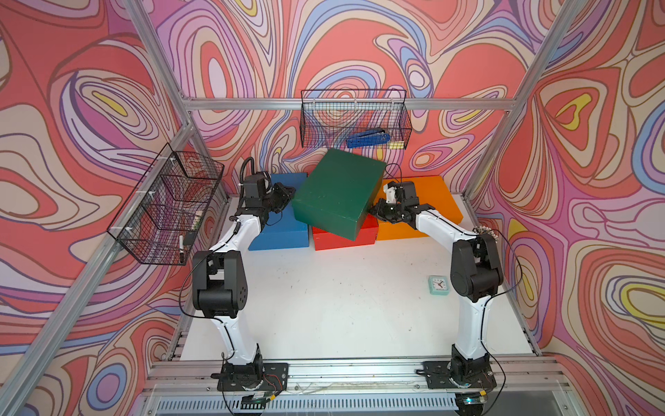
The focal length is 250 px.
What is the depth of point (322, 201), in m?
0.884
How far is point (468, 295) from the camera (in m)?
0.558
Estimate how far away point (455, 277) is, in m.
0.585
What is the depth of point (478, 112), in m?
0.962
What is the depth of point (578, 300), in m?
0.697
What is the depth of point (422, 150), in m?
1.091
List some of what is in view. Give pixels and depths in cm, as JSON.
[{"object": "blue stapler in basket", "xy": [370, 137], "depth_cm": 83.1}, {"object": "small mint green clock", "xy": [439, 287], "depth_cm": 91.1}]
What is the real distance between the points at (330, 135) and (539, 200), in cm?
76.2
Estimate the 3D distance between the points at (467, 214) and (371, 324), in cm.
68.6
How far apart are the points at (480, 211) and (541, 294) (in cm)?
45.6
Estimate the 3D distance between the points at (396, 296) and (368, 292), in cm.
10.1
